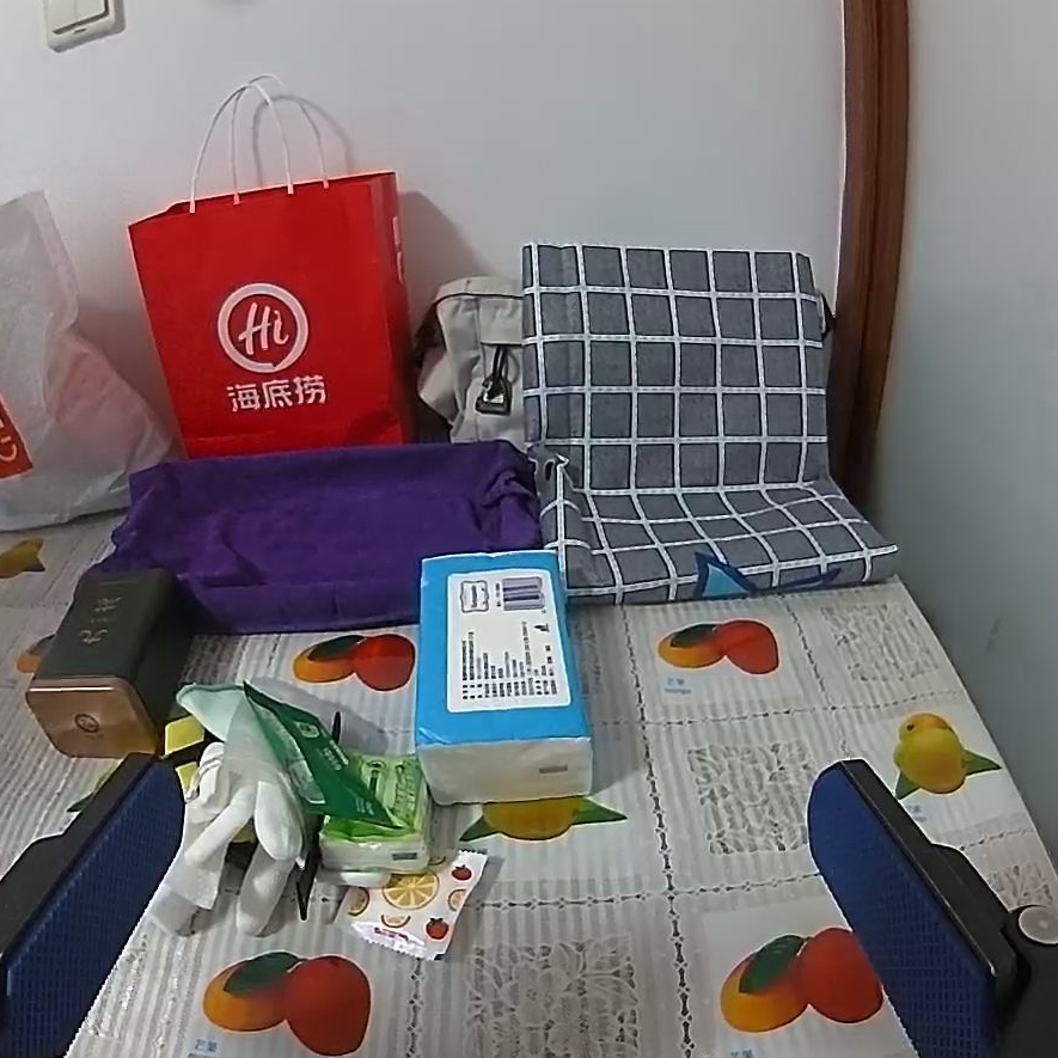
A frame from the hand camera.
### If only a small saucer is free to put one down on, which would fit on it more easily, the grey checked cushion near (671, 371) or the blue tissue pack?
the blue tissue pack

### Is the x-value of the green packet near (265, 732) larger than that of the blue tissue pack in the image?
no

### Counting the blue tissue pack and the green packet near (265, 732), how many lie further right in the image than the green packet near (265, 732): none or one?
one

